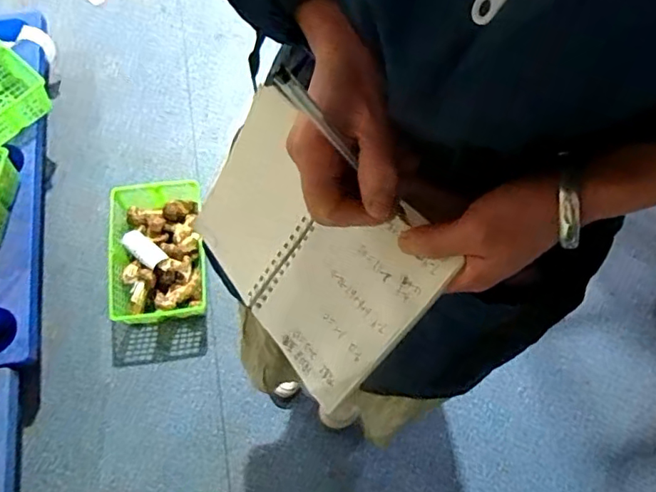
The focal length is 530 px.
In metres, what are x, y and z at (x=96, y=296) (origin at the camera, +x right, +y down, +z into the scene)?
(-0.556, 0.121, 1.272)

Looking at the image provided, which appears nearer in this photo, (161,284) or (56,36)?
(161,284)

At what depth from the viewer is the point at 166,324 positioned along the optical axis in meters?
1.25

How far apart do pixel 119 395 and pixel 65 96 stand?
82.7cm

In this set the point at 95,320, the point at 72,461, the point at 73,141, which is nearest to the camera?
the point at 72,461

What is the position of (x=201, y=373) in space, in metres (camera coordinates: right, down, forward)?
(-0.291, 0.293, 1.220)

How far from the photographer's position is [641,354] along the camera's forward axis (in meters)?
1.30

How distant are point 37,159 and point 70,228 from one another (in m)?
0.18

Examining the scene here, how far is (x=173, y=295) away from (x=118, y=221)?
22.6cm

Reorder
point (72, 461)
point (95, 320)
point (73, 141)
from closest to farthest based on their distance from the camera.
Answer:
point (72, 461) < point (95, 320) < point (73, 141)

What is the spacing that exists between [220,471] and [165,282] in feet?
1.44

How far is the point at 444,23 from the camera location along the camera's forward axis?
0.662 feet

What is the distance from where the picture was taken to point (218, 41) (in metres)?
1.55

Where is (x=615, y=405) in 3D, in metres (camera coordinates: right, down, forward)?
(0.667, 0.370, 1.245)

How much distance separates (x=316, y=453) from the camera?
3.813ft

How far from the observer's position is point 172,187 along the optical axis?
132.2cm

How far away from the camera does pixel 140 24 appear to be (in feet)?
5.14

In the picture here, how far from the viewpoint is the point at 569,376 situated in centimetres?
126.0

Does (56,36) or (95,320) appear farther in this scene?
(56,36)

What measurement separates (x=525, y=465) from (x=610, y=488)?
186 mm

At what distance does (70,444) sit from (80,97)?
909 mm

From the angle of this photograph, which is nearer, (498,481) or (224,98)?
(498,481)

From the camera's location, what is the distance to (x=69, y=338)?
1230mm
